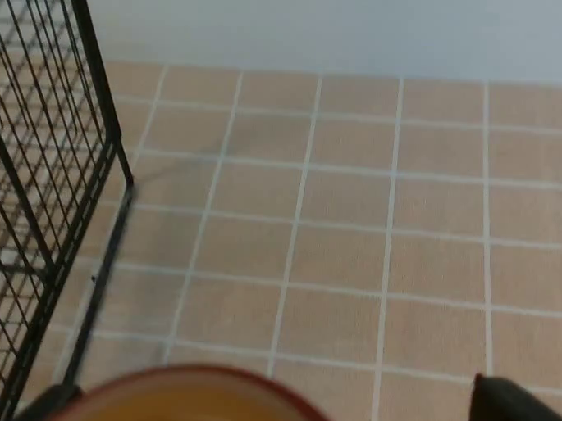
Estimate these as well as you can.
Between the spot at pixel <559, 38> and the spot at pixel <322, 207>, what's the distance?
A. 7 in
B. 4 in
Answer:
A
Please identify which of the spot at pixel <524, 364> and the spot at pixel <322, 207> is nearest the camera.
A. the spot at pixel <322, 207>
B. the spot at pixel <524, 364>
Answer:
B
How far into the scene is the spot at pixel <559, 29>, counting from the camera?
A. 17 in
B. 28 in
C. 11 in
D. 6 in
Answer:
A
